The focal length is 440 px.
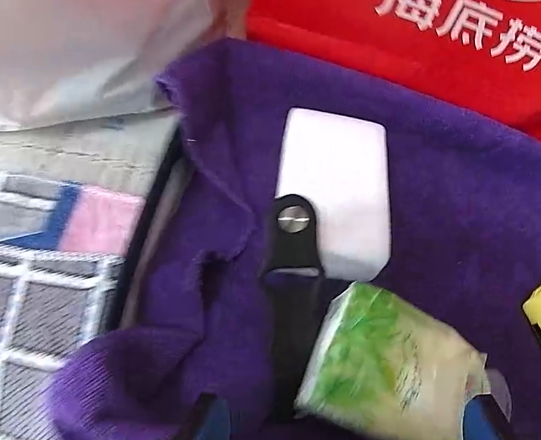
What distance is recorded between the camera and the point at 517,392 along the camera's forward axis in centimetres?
18.5

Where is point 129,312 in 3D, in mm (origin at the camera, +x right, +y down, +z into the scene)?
(-57, 35, 168)

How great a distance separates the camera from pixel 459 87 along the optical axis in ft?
0.768

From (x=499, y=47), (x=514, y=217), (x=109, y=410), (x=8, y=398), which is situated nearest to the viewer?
(x=109, y=410)

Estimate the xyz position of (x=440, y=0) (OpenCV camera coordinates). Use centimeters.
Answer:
(8.0, -11.5, 19.3)

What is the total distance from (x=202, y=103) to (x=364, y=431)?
0.166m

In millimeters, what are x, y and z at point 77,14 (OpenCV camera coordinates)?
(-87, -91, 165)

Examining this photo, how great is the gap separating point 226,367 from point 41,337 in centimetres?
8.7

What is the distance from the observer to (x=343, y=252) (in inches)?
7.24

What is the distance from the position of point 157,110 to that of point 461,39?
17.3 centimetres

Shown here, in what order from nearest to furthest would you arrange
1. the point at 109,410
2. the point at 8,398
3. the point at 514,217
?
1. the point at 109,410
2. the point at 8,398
3. the point at 514,217

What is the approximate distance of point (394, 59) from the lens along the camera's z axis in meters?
0.232

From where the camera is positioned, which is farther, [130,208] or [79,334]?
[130,208]

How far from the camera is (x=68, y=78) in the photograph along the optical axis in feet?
0.640

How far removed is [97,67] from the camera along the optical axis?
0.199 m

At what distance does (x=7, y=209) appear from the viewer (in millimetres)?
201

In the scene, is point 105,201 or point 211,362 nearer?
point 211,362

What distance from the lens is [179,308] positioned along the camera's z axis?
7.03 inches

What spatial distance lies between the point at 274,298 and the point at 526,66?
0.188 m

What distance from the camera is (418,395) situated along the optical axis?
0.517ft

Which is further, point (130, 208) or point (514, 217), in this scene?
point (514, 217)

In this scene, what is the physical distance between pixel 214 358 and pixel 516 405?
0.494 feet

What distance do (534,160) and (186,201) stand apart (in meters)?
0.212
